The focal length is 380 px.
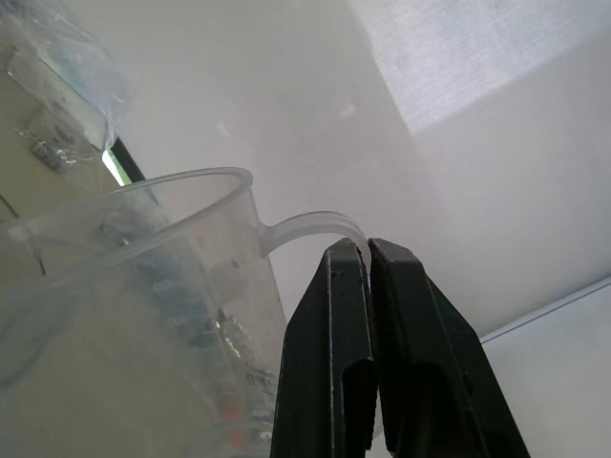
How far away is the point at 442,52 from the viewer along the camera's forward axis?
0.545 metres

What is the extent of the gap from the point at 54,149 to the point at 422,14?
514 mm

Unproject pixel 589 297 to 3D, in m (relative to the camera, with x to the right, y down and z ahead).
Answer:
(0.528, 0.132, 0.682)

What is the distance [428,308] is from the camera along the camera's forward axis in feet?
0.221

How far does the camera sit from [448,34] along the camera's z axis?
0.534m

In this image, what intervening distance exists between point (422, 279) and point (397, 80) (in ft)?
1.815

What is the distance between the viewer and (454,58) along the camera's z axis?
1.799ft

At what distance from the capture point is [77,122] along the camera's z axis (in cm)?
49.3

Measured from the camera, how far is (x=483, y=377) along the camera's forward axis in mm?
61

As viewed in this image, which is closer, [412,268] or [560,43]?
[412,268]

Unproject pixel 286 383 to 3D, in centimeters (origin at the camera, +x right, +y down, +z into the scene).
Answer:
(-0.3, 2.6, 6.1)

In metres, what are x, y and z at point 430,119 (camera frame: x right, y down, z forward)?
(0.200, -0.167, 0.587)

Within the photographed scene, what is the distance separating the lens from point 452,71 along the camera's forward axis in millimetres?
556

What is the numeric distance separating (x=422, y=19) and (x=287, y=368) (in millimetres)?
587

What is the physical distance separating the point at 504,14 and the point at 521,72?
86mm

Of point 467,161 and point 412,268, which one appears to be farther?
point 467,161

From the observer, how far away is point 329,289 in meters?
0.072

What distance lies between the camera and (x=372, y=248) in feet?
0.297

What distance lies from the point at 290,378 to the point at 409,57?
1.905ft

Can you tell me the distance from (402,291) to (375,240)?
0.080ft
